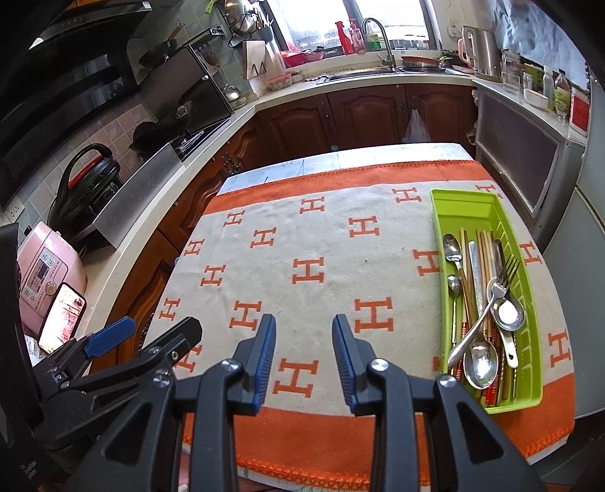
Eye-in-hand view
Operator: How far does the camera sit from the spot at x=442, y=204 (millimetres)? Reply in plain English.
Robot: The distance between the lens and the spot at x=442, y=204 is 304 mm.
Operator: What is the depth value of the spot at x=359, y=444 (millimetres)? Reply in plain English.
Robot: The spot at x=359, y=444 appears at a camera distance of 174 mm.
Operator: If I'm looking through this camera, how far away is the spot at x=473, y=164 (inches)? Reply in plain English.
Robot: Along the camera's viewing axis, the spot at x=473, y=164 is 14.7 in out.
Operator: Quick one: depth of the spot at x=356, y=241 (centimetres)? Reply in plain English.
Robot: The distance between the lens and the spot at x=356, y=241 is 34.1 cm.
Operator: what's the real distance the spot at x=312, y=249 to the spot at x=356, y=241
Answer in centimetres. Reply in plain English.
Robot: Straight-line distance, the spot at x=312, y=249 to the spot at x=356, y=241: 6.7 cm.
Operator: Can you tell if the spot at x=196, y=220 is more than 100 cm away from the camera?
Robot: no
